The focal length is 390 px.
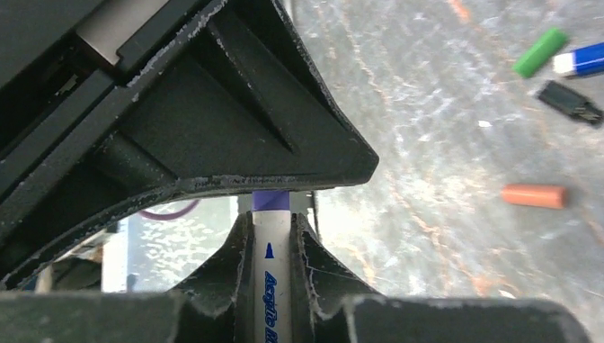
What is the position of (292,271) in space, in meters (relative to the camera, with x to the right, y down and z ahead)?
(-0.002, 0.023, 0.090)

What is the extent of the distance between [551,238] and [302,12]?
0.319 meters

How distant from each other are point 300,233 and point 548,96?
19.5 centimetres

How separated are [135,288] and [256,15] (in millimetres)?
630

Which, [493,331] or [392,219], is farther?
[392,219]

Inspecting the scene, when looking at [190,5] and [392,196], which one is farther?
[392,196]

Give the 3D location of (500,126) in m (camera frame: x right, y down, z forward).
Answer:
(0.130, -0.029, 0.262)

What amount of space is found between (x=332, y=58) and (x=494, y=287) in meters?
0.243

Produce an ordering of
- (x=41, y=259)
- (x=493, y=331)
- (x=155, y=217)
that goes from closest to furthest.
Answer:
(x=493, y=331) < (x=41, y=259) < (x=155, y=217)

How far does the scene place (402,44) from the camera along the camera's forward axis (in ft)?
1.070

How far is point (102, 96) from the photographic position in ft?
0.264

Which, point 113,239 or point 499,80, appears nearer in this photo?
point 499,80

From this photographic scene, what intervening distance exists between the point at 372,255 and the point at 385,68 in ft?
0.512

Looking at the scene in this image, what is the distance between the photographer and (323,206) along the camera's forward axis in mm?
362

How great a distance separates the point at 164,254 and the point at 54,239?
53.1 cm

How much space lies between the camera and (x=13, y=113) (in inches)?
2.95

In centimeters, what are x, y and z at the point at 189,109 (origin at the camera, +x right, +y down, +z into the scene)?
(-2.9, -1.6, 10.0)

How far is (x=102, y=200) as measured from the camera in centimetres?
8.6

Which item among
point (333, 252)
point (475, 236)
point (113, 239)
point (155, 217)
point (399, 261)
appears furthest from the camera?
point (113, 239)

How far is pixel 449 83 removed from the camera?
29.1cm

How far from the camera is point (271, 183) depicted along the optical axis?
0.367ft

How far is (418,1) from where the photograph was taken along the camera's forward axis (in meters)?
0.320

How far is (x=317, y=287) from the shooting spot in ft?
0.260
